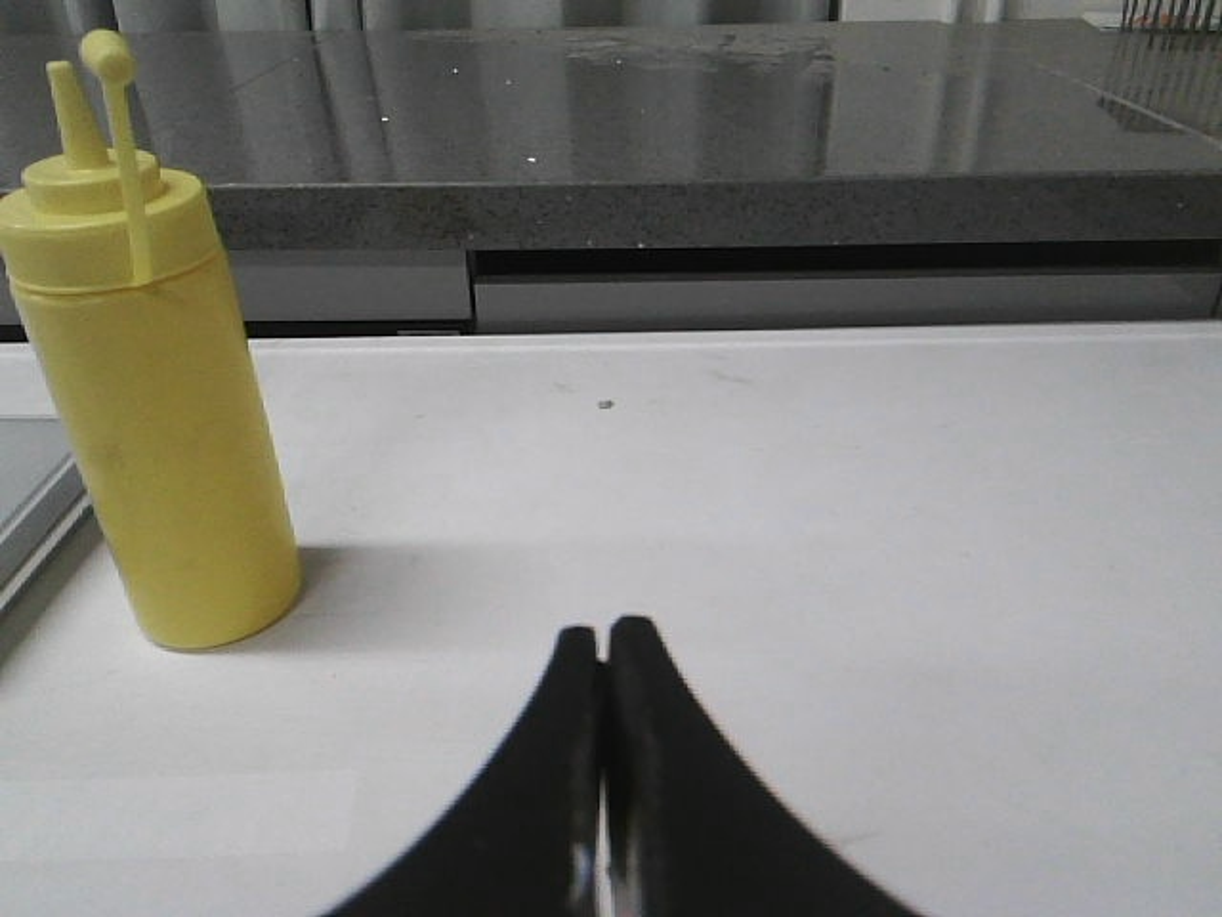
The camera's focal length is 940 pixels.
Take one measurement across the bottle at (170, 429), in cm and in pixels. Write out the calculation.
True size ≈ 20.0 cm
Opposite edges: (48, 63), (240, 638)
Apparent size = sqrt((240 - 48)^2 + (638 - 63)^2) = 606 px
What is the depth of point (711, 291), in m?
0.582
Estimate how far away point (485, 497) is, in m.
0.435
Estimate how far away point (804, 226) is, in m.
0.538
